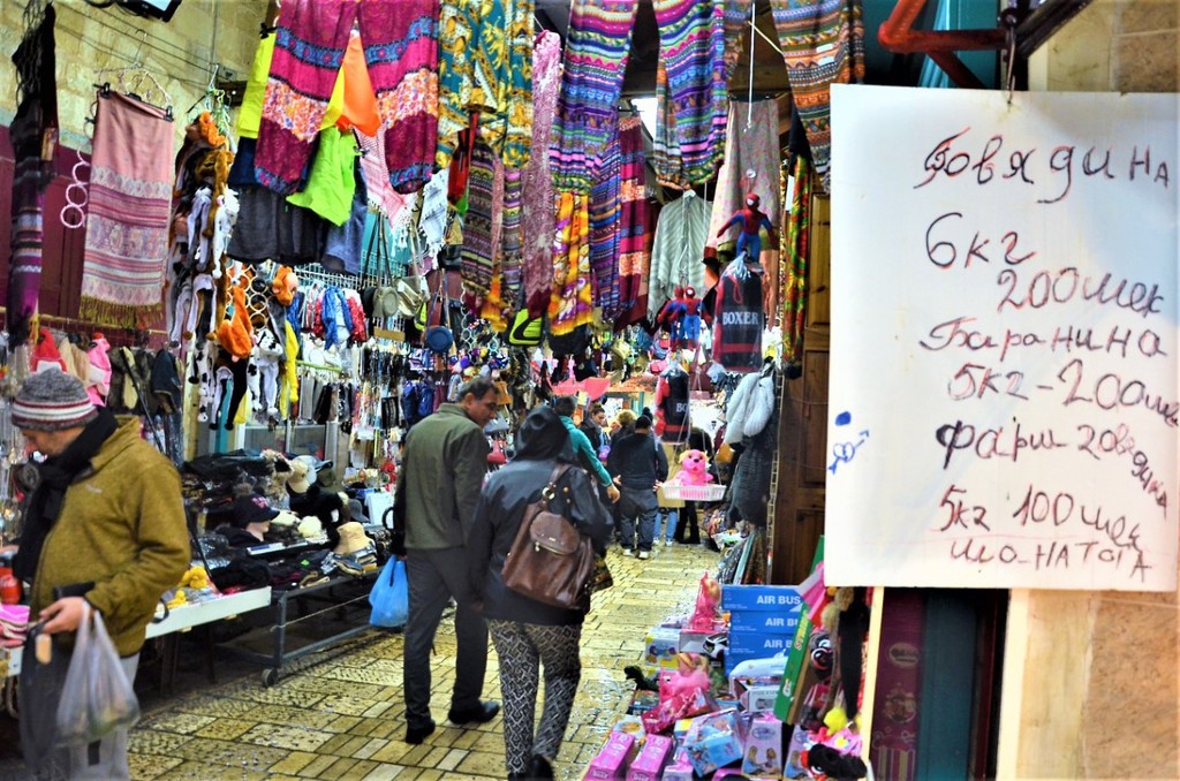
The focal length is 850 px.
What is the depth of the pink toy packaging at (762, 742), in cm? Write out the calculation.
Edge pixels: (766, 714), (762, 777)
True size ~ 21.5 cm
Size in the image = sqrt((766 - 762)**2 + (777 - 714)**2) = 63 px
Depth = focal length * true size / size in the image = 850 * 21.5 / 63 = 290.1 cm
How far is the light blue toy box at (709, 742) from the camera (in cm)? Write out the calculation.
Edge pixels: (682, 745), (740, 723)
True size ~ 21.5 cm
Size in the image = sqrt((740 - 682)**2 + (745 - 723)**2) = 62 px
Depth = focal length * true size / size in the image = 850 * 21.5 / 62 = 294.8 cm
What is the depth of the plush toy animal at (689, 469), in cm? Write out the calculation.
Edge pixels: (671, 480), (712, 480)
True size ~ 34.5 cm
Size in the image = 712 - 671 = 41 px
Depth = focal length * true size / size in the image = 850 * 34.5 / 41 = 715.2 cm
